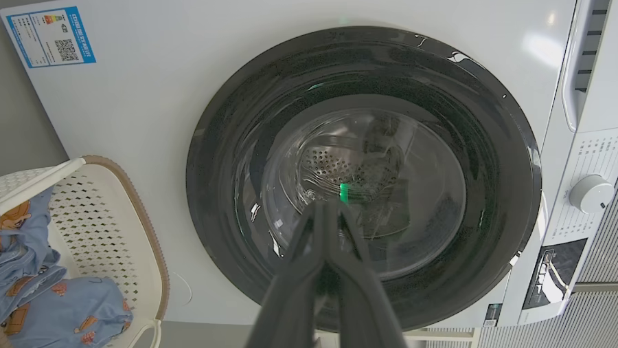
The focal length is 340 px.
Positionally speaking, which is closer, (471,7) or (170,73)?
(471,7)

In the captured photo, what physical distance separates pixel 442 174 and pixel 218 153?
11.51 inches

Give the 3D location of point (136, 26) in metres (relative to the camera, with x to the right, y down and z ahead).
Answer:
(-0.194, -0.165, 0.378)

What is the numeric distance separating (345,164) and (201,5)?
27.1 cm

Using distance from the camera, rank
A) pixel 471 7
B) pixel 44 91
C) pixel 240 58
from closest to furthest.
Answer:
pixel 471 7 → pixel 240 58 → pixel 44 91

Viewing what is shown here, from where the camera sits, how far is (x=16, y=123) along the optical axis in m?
0.447

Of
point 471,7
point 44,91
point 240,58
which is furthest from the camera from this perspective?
point 44,91

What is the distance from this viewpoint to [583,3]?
0.306m

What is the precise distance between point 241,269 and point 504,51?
17.61 inches

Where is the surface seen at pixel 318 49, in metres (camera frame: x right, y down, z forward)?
(0.010, -0.128, 0.344)

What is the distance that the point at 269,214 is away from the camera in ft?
1.681

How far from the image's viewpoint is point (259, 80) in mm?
369

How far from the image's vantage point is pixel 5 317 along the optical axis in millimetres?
411

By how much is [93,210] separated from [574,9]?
63.8cm

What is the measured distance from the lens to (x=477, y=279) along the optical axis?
18.38 inches

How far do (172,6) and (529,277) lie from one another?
0.625 meters

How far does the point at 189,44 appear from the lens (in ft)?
1.246

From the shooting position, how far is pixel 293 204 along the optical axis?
0.530m

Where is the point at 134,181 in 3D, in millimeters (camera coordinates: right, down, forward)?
(-250, 11, 505)

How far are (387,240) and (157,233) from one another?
0.363 m

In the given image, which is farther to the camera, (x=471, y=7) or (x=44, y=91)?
(x=44, y=91)

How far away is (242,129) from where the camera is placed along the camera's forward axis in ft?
1.333
